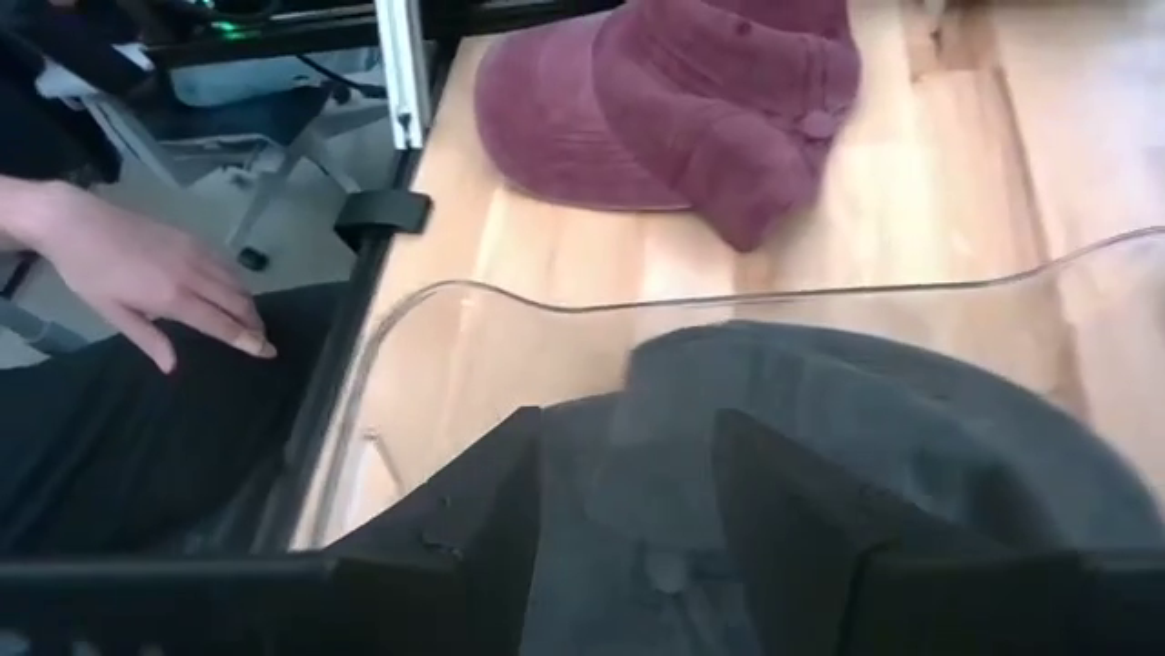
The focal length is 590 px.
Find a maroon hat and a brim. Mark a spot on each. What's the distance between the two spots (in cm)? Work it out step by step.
Maroon hat: pixel (665, 102), depth ≈ 28.5 cm
Brim: pixel (556, 152), depth ≈ 32.2 cm
Gap across the image ≈ 5.6 cm
Depth gap = 32.2 − 28.5 = 3.7 cm
Straight-line distance = √(gap across the image² + depth gap²) = √(5.6² + 3.7²) = 6.7 cm
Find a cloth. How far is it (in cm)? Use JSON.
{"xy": [135, 445], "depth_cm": 55.2}
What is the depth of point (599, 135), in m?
0.31
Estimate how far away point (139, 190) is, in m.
1.57
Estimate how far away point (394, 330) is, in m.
0.32
